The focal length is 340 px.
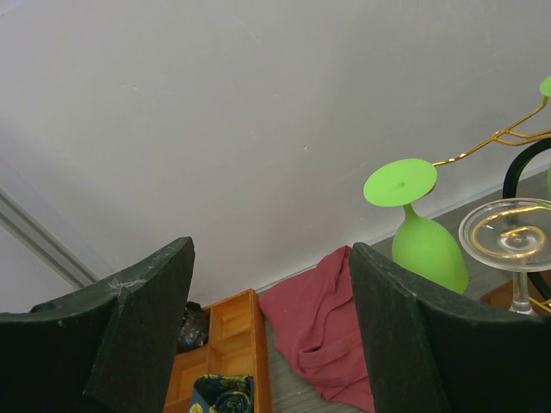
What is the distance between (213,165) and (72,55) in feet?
0.81

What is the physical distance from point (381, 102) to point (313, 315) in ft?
1.18

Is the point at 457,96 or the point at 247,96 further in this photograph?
the point at 457,96

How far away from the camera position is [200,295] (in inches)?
28.02

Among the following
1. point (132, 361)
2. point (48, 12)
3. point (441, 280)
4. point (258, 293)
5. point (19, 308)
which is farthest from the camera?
point (258, 293)

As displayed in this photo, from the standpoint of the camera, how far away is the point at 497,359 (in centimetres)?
5.4

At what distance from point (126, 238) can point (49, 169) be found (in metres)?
0.17

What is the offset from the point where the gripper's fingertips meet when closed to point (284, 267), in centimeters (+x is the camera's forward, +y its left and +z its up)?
(54.5, -2.0, -10.4)

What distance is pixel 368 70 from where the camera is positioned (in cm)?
51.3

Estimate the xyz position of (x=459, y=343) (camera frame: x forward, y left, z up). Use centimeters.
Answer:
(6.2, -3.4, -2.5)

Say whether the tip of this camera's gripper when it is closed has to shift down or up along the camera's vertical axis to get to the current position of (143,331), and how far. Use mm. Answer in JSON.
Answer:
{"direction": "down", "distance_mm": 18}

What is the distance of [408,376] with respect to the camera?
85mm

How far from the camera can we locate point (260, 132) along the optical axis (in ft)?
1.79

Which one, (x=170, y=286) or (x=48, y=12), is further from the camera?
(x=48, y=12)

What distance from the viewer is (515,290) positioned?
25.6cm

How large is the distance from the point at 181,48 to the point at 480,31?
0.44 meters

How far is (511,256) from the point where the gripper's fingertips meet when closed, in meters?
0.17

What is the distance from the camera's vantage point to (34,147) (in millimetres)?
520

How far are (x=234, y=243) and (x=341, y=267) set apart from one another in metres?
0.21

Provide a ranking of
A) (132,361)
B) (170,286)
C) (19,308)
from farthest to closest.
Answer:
(19,308)
(170,286)
(132,361)

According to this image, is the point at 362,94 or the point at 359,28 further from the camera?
the point at 362,94

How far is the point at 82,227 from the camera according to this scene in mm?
601

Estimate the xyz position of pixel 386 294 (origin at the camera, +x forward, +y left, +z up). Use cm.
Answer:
(10.1, -3.3, -2.6)

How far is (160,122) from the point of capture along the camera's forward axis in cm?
52.1

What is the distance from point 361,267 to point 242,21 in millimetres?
442

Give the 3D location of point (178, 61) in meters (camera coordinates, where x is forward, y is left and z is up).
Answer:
(0.479, 0.139, 0.210)

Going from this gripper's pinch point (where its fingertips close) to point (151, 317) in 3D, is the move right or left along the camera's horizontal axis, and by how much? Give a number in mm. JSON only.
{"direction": "left", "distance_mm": 35}
